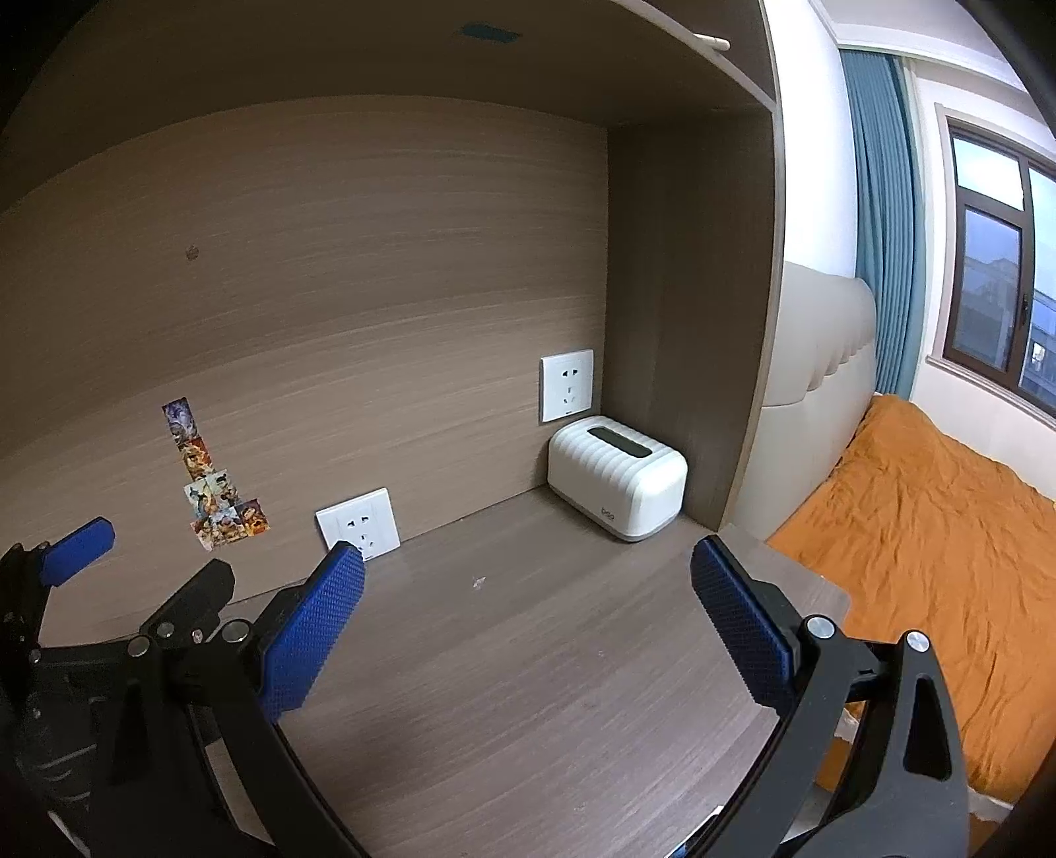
how long the white box in real life
A rough figure will do. Tell me briefly. Answer: 19cm.
For my lab report, what is the width of the white box? A rough figure will do. Tell me briefly. Answer: Around 12cm across.
The back panel @ (370, 263) to the desk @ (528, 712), how far? A rough figure will do. Tell me briefly. Answer: Roughly 41cm in a straight line.
